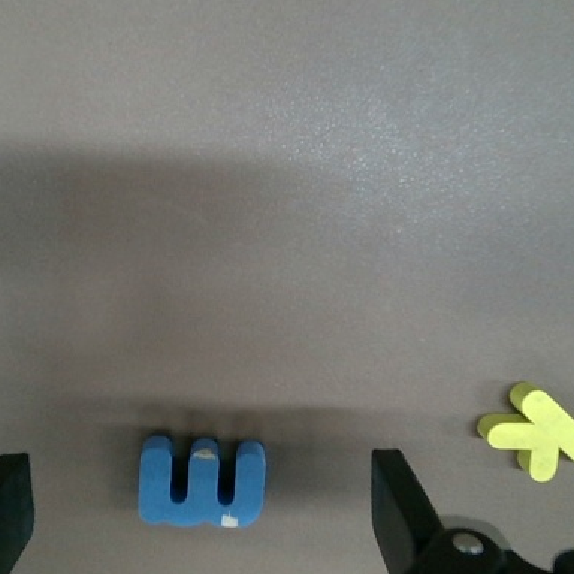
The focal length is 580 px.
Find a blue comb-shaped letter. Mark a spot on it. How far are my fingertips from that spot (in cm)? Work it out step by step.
Where the fingertips would meet: at (201, 464), depth ~ 16.4 cm
Blue comb-shaped letter: at (204, 504), depth ~ 16.7 cm
Ahead = object depth - fingertip depth = 16.7 - 16.4 = 0.3 cm
Right of the fingertips ~ 0.1 cm
Down from the fingertips ~ 1.3 cm
Straight-line distance = sqrt(ahead**2 + right**2 + down**2) = sqrt(0.3**2 + 0.1**2 + 1.3**2) = 1.3 cm
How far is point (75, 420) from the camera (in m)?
0.17
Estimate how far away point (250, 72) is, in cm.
15.8
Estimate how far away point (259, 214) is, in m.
0.16
